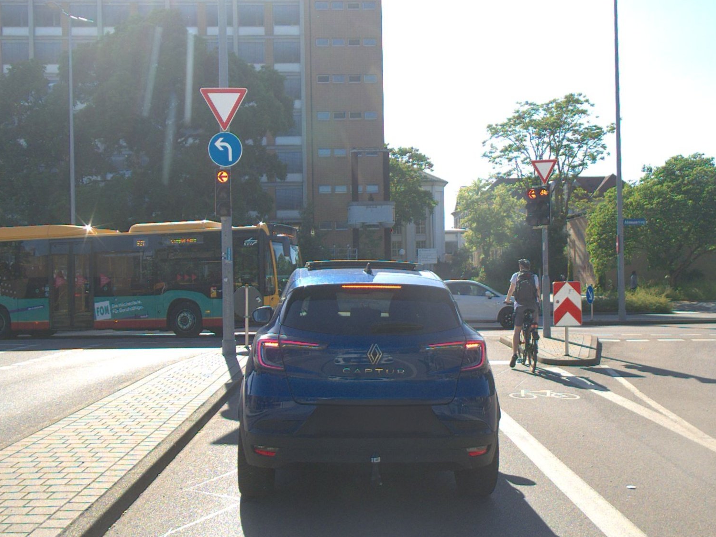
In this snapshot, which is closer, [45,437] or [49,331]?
[45,437]

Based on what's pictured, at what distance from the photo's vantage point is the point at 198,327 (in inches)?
858

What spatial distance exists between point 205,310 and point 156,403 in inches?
496

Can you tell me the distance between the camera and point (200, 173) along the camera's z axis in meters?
51.9

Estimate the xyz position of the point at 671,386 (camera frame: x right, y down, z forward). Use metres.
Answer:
(4.32, 1.55, 10.60)

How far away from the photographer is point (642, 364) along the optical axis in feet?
42.9

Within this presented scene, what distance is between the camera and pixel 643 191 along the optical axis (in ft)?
144

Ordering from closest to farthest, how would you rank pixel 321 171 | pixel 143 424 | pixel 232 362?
pixel 143 424, pixel 232 362, pixel 321 171

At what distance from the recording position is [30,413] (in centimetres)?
877

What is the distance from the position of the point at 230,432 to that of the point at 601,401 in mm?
4596

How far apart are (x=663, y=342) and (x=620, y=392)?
7.04 meters

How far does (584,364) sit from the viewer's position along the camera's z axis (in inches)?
524

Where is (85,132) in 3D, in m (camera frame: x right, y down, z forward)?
(-17.62, -8.36, 50.15)

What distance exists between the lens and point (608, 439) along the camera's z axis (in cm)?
725

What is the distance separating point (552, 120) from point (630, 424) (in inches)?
2351

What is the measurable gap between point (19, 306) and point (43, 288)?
0.88 m

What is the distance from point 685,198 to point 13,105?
41.2 metres

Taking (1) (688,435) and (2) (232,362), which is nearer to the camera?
(1) (688,435)

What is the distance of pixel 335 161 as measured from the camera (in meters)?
79.7

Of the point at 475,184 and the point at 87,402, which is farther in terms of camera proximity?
the point at 475,184

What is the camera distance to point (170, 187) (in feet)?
175

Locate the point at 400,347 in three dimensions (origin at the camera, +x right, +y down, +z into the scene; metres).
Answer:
(0.27, 0.47, 4.86)

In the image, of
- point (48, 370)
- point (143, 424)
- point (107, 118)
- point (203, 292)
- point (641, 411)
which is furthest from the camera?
point (107, 118)
